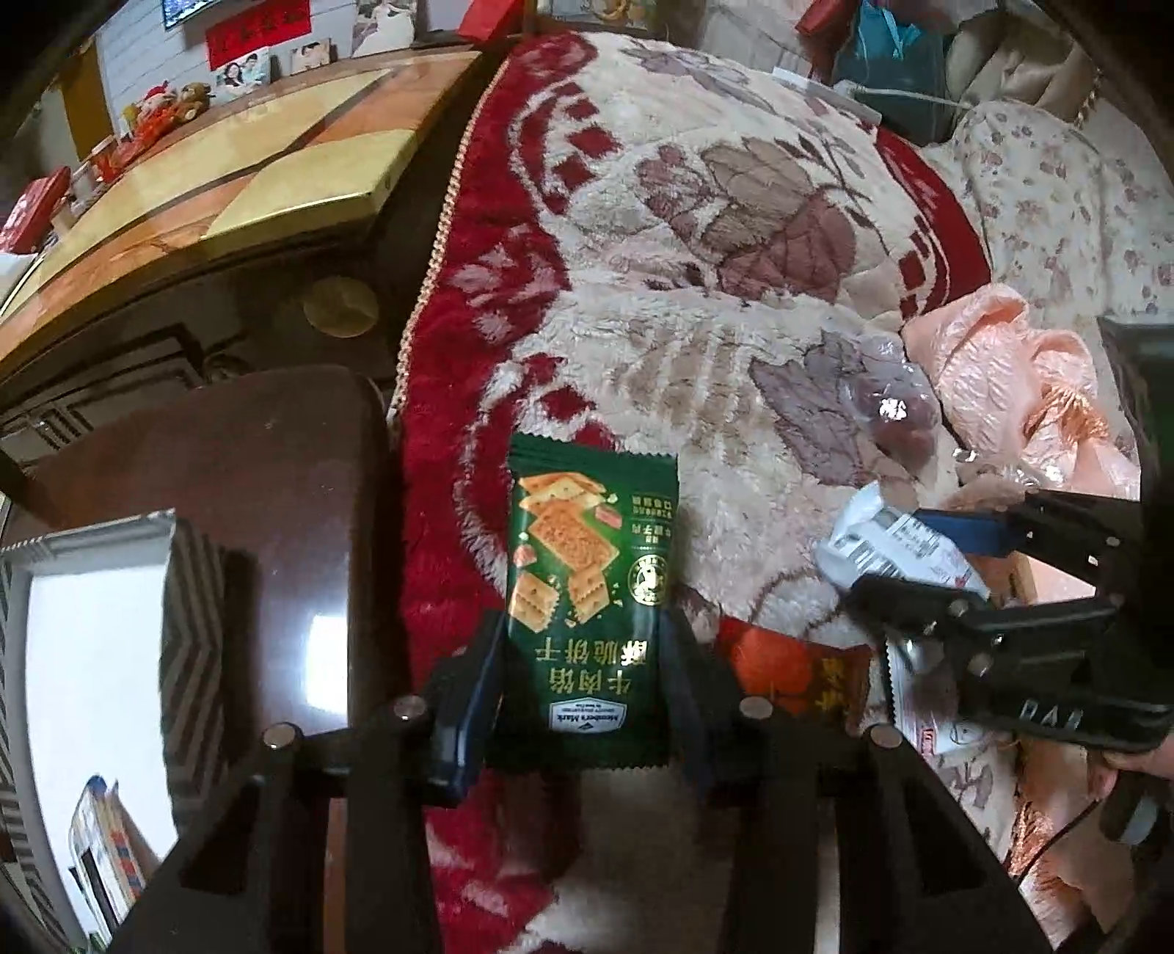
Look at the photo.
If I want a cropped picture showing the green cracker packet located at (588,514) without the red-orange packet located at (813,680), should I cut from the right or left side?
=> Right
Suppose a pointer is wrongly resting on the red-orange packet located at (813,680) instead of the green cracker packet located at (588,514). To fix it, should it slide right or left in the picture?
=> Left
